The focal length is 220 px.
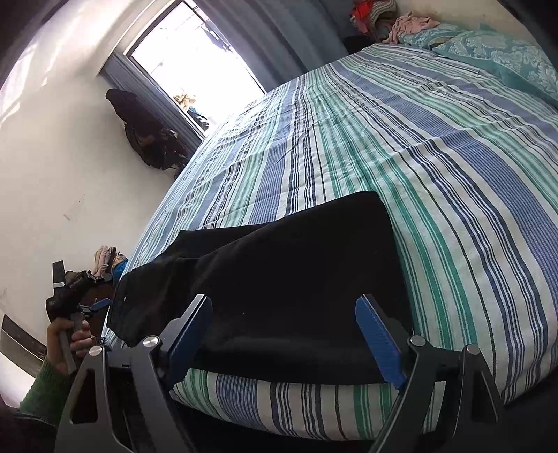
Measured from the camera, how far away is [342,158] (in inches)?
12.89

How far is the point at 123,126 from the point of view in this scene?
182.4cm

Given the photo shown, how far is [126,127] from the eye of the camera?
5.826 ft

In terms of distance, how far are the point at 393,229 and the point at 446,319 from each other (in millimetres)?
103

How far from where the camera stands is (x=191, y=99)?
8.380 feet

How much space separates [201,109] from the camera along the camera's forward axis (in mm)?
2760

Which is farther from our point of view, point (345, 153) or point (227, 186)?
point (227, 186)

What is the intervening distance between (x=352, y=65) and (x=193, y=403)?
138.9 centimetres

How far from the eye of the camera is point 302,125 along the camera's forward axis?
1.765 feet

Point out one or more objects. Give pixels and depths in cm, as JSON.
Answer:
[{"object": "pants", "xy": [296, 271], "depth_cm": 21.4}]

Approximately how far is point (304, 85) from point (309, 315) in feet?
3.819

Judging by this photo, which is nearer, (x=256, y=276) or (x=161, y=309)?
(x=256, y=276)

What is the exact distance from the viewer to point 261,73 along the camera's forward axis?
1.779 m

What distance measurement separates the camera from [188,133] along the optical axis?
7.737 ft

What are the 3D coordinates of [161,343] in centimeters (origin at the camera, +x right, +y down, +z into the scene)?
(-4.8, 4.1, 6.7)

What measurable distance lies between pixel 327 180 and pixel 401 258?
178 millimetres

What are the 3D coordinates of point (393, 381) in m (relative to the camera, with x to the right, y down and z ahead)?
(0.042, 0.054, 0.060)

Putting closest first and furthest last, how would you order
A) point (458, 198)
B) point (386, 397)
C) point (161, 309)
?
1. point (386, 397)
2. point (458, 198)
3. point (161, 309)
